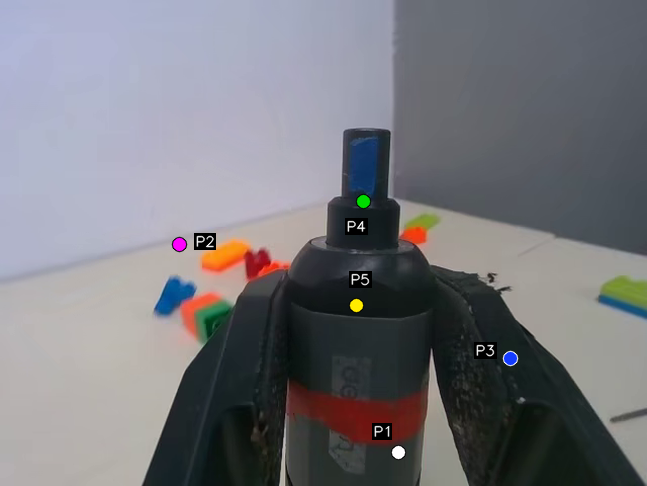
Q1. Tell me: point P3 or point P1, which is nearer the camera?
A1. point P3

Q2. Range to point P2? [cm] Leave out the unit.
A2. 60.7

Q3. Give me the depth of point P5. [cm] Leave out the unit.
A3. 8.0

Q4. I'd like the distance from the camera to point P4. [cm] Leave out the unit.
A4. 8.4

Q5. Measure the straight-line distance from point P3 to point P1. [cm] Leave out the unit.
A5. 4.0

